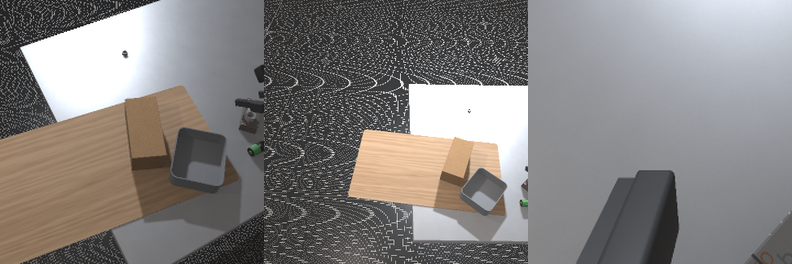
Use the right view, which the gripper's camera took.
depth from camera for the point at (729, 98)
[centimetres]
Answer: 17.3cm.
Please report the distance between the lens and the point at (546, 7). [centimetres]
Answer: 20.3cm.
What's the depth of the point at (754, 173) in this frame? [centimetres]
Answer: 16.2cm.
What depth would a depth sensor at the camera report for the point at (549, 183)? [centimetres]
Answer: 17.9cm.
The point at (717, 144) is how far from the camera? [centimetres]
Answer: 16.9cm.
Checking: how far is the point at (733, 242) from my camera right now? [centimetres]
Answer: 15.7cm.
